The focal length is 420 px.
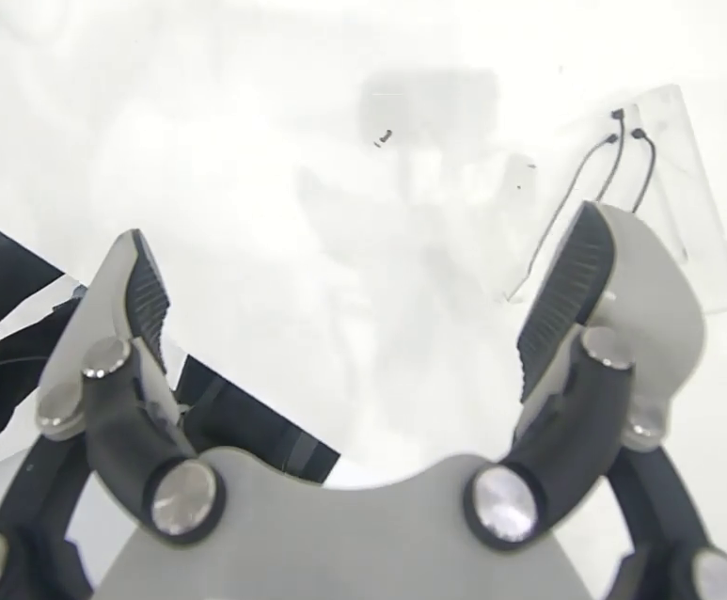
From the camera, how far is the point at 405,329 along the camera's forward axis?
25.7 cm

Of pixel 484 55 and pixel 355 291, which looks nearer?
pixel 484 55

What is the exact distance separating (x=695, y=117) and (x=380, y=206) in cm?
14.9

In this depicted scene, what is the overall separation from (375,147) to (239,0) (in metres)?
0.11

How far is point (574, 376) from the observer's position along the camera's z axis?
77mm

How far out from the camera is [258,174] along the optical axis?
0.24m

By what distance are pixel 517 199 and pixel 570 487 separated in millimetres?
167

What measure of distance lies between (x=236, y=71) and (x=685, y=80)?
22.1cm

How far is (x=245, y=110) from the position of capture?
224 mm

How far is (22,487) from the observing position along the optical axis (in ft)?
0.26

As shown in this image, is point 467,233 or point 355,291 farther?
point 355,291

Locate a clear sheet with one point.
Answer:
(694, 191)

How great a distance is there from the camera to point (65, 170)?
27.6cm

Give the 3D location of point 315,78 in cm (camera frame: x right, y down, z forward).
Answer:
(-2.6, -12.1, 20.7)

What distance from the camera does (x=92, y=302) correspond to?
9.8 centimetres

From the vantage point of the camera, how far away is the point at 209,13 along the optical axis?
0.20m

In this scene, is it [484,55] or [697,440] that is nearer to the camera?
[484,55]

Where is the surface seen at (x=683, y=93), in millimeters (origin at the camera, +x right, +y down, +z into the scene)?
(140, -91, 172)
